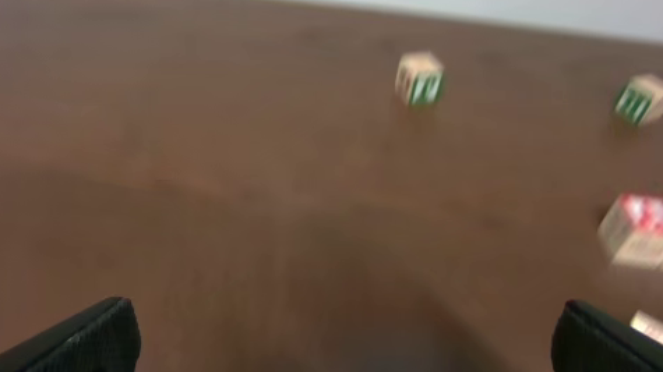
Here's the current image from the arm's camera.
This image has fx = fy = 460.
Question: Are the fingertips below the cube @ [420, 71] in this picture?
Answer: yes

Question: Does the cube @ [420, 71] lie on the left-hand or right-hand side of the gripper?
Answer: right

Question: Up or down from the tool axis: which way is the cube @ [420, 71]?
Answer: down

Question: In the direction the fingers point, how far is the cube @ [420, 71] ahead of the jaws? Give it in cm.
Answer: 31.3

